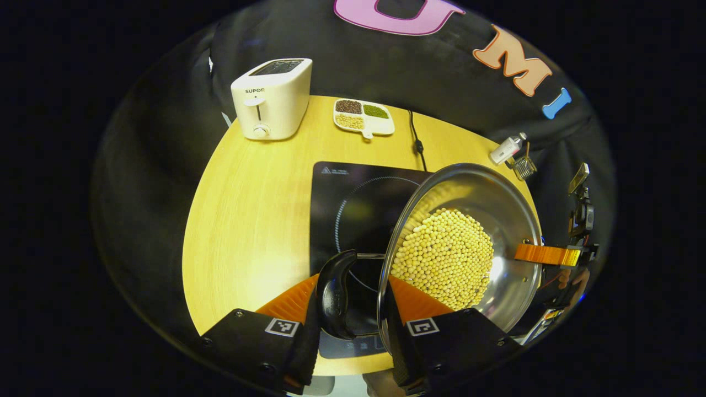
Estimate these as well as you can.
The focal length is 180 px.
Give the pixel coordinates of the black induction cooktop. (347, 204)
From this vantage point, how far off is the surface at (375, 213)? (Unit: cm) about 22.3 cm
Where along the depth axis is the surface at (443, 268), counting from the camera? (Unit: cm) about 20.8 cm
At what distance from the camera does the white toaster appear? (Unit: cm) about 17.3 cm
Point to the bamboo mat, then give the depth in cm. not visible
